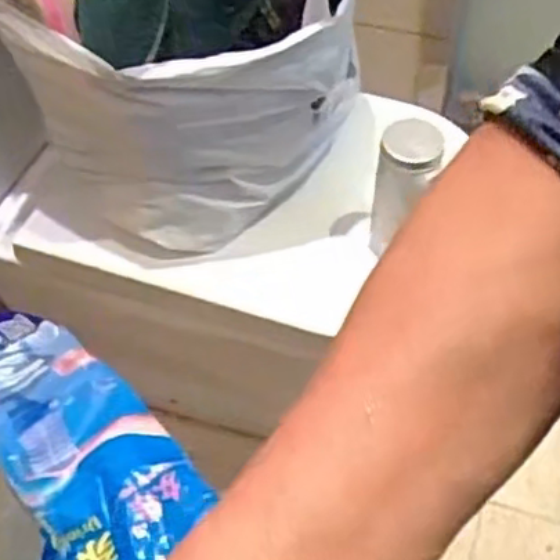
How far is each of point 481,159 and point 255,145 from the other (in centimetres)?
57.1

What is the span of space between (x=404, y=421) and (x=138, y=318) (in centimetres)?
86.7

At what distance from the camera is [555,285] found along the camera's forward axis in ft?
0.806

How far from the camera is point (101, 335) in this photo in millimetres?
1188

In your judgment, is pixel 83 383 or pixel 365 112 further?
pixel 365 112

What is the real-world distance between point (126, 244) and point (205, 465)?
1.999 feet

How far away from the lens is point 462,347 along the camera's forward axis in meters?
0.236

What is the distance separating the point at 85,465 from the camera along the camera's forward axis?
476mm

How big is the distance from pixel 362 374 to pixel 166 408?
1.087 metres

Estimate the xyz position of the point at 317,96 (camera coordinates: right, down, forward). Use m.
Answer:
(0.035, -0.171, 0.790)

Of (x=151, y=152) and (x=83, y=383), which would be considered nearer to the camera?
(x=83, y=383)

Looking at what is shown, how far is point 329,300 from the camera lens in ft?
2.835

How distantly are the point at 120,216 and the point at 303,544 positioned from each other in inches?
28.50

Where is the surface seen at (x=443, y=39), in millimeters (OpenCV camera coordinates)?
(314, -463, 1629)

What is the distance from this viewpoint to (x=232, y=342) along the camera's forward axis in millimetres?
1020

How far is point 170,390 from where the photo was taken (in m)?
1.236

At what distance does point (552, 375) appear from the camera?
9.68 inches

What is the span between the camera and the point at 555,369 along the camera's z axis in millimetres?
246

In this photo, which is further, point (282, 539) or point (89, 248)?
point (89, 248)

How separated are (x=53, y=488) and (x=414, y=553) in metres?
0.283

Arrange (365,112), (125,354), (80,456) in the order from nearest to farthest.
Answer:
(80,456) → (365,112) → (125,354)

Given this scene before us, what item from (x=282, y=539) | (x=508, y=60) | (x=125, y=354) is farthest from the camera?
(x=508, y=60)

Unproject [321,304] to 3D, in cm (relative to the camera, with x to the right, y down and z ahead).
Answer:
(4.2, 2.5, 86.1)
